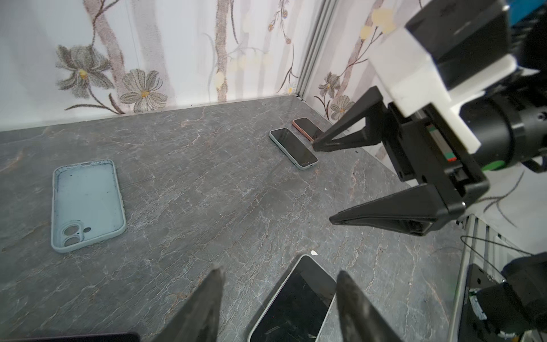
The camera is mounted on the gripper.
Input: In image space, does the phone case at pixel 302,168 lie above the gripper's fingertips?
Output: yes
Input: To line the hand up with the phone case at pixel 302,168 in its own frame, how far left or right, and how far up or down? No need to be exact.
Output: 6 centimetres to the right; 13 centimetres down
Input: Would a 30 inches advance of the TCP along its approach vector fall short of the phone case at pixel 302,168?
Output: no
